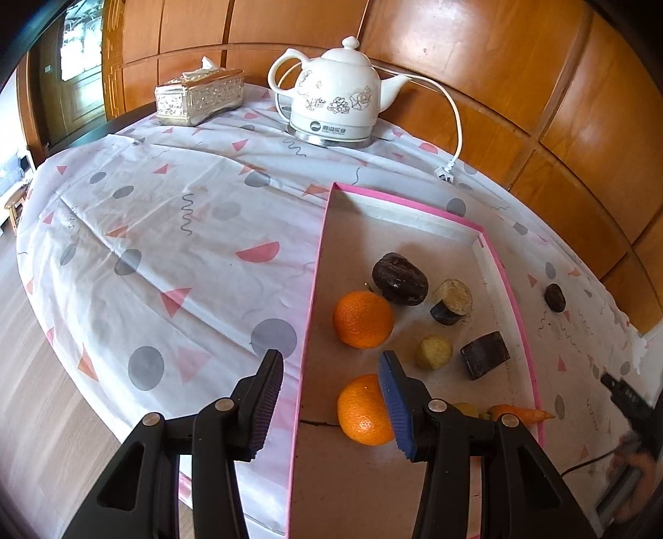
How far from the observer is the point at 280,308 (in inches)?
7.08

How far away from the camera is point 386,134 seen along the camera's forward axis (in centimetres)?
42.2

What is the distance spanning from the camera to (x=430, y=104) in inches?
14.37

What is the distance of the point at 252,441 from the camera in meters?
0.062

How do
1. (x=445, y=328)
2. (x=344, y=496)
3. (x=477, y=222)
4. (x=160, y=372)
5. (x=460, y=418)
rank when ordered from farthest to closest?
(x=477, y=222), (x=445, y=328), (x=160, y=372), (x=344, y=496), (x=460, y=418)

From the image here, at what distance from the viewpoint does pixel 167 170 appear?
0.263 metres

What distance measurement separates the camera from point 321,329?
0.572ft

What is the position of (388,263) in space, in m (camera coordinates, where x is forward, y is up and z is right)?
(0.187, 0.019, 0.044)

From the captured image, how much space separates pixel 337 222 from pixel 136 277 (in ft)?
0.629

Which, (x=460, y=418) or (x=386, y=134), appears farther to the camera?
(x=386, y=134)

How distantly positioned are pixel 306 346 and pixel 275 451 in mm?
67

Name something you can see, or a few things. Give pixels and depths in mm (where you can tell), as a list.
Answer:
- white kettle (336,105): 308 mm
- small yellow fruit (434,352): 158 mm
- pink-rimmed tray (414,206): 253 mm
- dark brown block (485,354): 155 mm
- carrot (520,413)
- dark round fruit (399,278): 177 mm

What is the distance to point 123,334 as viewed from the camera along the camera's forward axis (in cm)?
13.9

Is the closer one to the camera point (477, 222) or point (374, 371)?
point (374, 371)

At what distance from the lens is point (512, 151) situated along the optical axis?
0.346 metres

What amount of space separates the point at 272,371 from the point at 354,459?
0.278 ft

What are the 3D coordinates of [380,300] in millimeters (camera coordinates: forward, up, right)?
(155, -7, 32)

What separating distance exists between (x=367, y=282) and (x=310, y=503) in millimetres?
167
